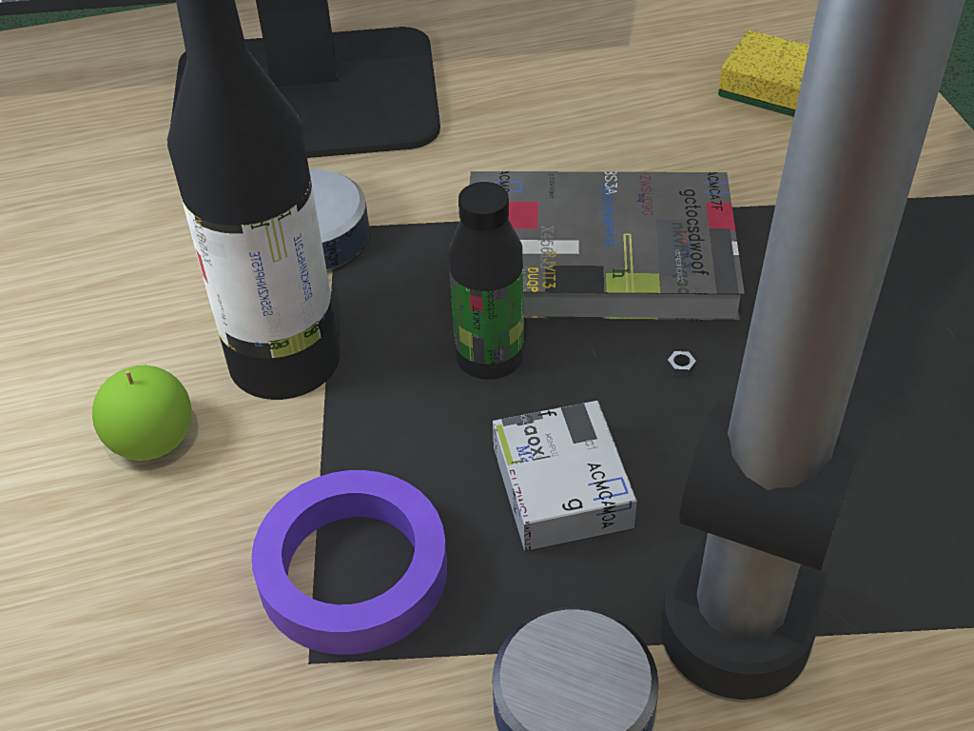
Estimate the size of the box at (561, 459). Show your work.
Physical size: about 8.3 cm
Edge pixels: (551, 409), (578, 539)
Size in pixels = sqrt((578 - 551)^2 + (539 - 409)^2) = 133 px
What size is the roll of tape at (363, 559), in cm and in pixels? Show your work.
Physical size: about 10.7 cm
Edge pixels: (255, 578), (445, 546)
Size in pixels = sqrt((445 - 255)^2 + (578 - 546)^2) = 193 px
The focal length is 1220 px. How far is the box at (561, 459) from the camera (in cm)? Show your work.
Depth = focal length * physical size / size in pixels = 1220 * 8.3 / 133 = 76.1 cm
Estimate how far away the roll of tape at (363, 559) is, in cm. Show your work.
Depth = focal length * physical size / size in pixels = 1220 * 10.7 / 193 = 67.6 cm
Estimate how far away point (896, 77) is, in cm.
41.1
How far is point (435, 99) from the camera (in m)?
1.009
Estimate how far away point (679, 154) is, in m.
0.965
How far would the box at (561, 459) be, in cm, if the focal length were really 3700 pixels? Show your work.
Depth = focal length * physical size / size in pixels = 3700 * 8.3 / 133 = 230.9 cm
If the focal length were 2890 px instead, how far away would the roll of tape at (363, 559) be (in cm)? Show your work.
Depth = focal length * physical size / size in pixels = 2890 * 10.7 / 193 = 160.2 cm
